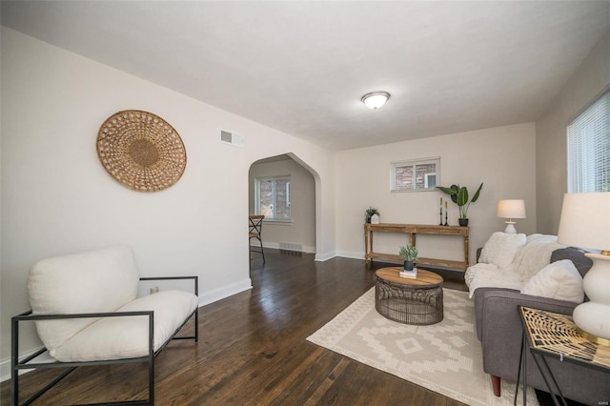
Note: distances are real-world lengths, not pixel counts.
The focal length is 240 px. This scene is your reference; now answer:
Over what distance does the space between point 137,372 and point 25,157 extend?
1795mm

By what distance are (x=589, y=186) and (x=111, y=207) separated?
4.43 m

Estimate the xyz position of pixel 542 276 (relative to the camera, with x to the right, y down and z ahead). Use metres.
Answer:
(1.50, 0.47, 1.52)

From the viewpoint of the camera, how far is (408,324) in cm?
239

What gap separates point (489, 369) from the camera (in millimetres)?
1485

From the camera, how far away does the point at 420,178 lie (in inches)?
189

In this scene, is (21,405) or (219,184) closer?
(21,405)

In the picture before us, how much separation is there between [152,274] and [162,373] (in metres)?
1.08

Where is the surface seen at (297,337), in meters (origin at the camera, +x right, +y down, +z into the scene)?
(-0.06, 1.22, 2.18)

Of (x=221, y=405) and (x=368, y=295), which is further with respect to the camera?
(x=368, y=295)

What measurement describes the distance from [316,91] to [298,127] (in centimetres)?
126

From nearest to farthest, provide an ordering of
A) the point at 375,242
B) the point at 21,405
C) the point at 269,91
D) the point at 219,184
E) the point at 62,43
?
1. the point at 21,405
2. the point at 62,43
3. the point at 269,91
4. the point at 219,184
5. the point at 375,242

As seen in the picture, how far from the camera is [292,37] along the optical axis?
1.80m

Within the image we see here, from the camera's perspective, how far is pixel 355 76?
2377 mm

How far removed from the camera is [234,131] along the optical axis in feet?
11.0

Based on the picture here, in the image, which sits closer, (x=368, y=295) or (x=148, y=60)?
(x=148, y=60)

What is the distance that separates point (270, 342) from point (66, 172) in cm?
223

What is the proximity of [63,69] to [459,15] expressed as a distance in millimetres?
3043

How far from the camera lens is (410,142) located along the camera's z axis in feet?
15.8

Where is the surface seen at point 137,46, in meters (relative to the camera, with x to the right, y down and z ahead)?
(-1.34, -1.26, 1.93)

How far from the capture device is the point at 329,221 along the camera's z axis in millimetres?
5547

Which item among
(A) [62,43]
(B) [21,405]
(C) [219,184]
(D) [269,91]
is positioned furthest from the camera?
(C) [219,184]

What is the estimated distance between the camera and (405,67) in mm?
2213
